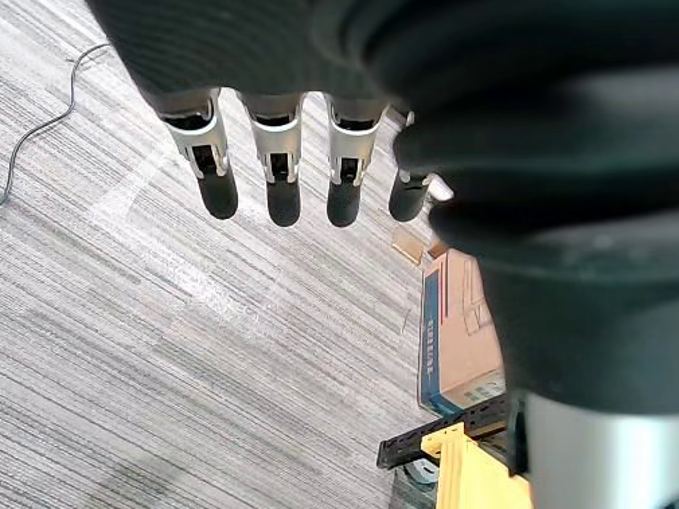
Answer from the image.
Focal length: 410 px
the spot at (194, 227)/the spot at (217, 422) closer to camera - The spot at (217, 422).
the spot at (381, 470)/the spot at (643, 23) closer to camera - The spot at (643, 23).
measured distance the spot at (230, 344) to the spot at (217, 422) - 5.5 inches.
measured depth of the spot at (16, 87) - 30.3 inches.
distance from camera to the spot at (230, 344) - 28.2 inches.
